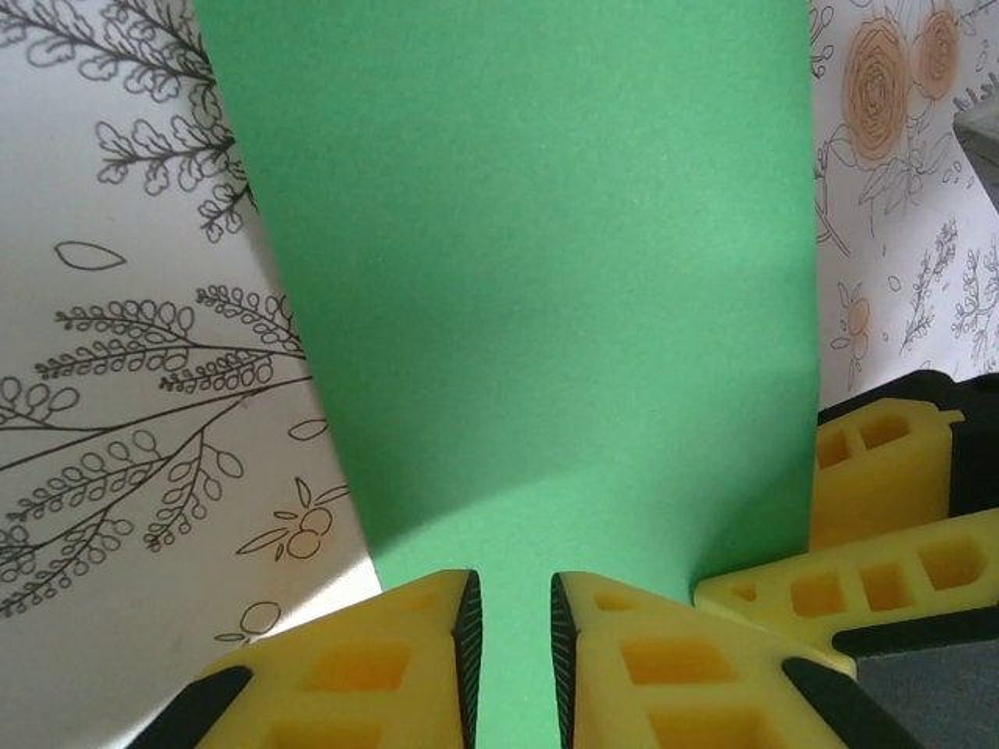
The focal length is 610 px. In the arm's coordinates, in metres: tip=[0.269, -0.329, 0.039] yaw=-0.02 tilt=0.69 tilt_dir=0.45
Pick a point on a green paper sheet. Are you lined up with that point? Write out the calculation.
Green paper sheet: pixel (536, 206)
Going straight down, the gripper lands at: (448, 551)
Offset right in the image ≈ 0.013 m
Offset up in the image ≈ 0.060 m
Image right, in the arm's axes = (cos(yaw), sin(yaw)) = (cos(-0.02), sin(-0.02)) = (1.000, -0.020)
Image up, in the arm's axes = (-sin(yaw), cos(yaw)) = (0.020, 1.000)
Move = offset right × image right + offset up × image up = 0.013 × (1.000, -0.020) + 0.060 × (0.020, 1.000) = (0.014, 0.060) m
Target = tip + move = (0.269, -0.329) + (0.014, 0.060) = (0.283, -0.269) m
Distance to move = √(0.014² + 0.060²) = 0.062 m
Lined up (within 0.02 m)? 0.062 ≥ 0.02, so no
